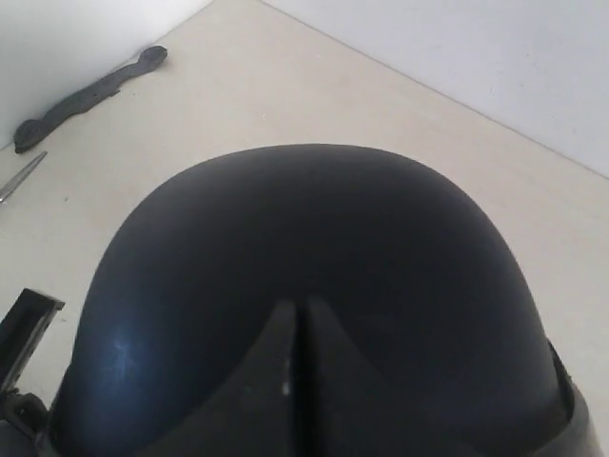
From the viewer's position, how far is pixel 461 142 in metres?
0.607

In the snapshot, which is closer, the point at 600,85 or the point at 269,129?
the point at 600,85

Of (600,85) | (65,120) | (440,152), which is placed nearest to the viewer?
(600,85)

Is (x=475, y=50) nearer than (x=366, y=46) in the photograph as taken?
Yes

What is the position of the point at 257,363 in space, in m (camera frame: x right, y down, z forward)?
(-0.008, 0.029, 0.085)

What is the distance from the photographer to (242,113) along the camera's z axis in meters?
0.711

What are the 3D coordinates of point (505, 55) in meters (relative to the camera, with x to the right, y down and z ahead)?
(0.231, -0.171, 0.540)

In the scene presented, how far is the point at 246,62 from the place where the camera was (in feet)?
2.531

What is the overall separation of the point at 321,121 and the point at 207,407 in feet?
2.037

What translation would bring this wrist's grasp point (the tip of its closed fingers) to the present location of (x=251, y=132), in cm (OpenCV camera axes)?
(-7.5, -13.8, 56.7)

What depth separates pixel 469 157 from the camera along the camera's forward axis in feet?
1.943

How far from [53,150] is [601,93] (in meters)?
0.747

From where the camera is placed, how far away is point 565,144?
0.563 meters

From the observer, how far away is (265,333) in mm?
96

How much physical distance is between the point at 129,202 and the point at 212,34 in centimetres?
35.1

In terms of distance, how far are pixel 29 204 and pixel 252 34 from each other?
0.444m

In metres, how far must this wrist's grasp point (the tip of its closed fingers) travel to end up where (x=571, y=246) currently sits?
0.485

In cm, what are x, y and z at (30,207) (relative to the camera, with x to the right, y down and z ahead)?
(-39.9, 0.3, 69.4)

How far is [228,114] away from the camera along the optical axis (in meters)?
0.715

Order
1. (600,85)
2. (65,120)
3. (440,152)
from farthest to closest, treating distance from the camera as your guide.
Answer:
(65,120)
(440,152)
(600,85)

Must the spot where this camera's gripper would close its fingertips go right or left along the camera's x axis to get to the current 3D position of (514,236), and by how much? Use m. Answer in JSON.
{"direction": "right", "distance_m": 0.236}

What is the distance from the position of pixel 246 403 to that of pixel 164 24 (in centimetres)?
86.9

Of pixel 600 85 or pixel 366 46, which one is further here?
pixel 366 46

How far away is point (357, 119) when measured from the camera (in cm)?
66.1

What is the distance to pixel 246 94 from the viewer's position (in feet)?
2.398

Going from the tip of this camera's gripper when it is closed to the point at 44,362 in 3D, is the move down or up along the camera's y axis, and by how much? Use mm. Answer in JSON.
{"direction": "down", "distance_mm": 151}

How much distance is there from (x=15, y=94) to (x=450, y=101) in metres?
0.645
